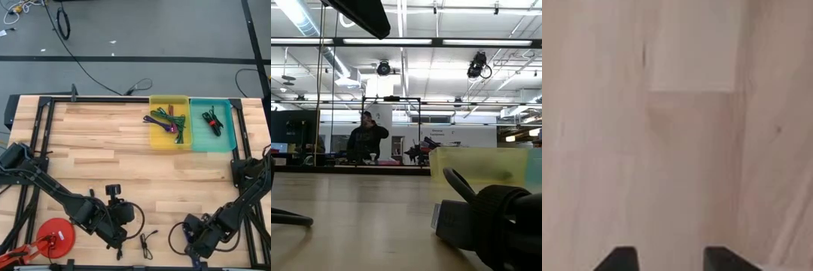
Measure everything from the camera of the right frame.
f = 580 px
Tell me how far it is between point (604, 27) and point (751, 124). Measure in inches.
approx. 4 inches
Between point (555, 245) and point (785, 133), how far is it? Measure in inches.
approx. 5 inches
Camera distance of point (663, 98)? Measure in inches.
approx. 11 inches
